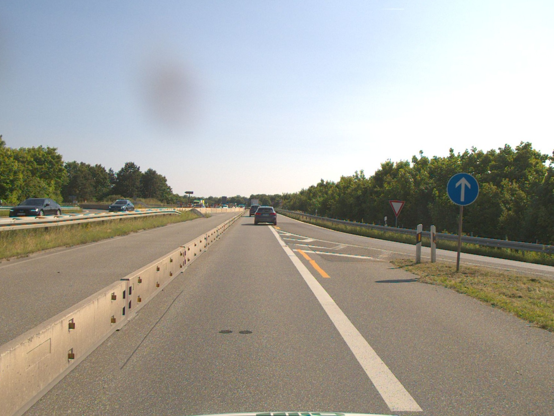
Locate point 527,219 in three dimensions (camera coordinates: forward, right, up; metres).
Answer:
(29.77, 13.25, -0.61)

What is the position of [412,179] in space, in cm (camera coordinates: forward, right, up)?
(4205, 1018, 205)

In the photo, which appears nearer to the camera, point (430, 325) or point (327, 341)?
point (327, 341)

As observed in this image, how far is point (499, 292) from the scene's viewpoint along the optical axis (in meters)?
9.91

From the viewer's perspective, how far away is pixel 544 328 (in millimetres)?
7181

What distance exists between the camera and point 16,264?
1366 cm

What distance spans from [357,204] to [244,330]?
49435 millimetres

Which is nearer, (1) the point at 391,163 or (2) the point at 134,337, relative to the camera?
(2) the point at 134,337

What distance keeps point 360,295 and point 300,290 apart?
43.8 inches

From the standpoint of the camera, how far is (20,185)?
63412mm

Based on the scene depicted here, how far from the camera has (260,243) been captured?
22.8 meters

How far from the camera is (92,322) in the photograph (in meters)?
5.64

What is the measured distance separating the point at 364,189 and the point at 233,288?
1864 inches

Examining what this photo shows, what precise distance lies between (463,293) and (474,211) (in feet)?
83.2

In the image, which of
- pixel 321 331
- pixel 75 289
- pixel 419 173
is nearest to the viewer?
pixel 321 331

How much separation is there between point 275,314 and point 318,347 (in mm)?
1822

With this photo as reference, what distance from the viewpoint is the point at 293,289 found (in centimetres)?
1017

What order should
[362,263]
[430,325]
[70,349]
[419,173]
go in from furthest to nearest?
[419,173] > [362,263] > [430,325] > [70,349]

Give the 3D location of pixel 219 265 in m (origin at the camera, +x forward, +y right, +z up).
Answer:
(14.06, -1.46, -1.38)

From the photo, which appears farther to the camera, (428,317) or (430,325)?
(428,317)

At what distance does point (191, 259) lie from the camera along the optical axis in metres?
13.6

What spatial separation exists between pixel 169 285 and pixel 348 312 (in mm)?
3826

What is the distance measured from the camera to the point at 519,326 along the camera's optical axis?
7.27m
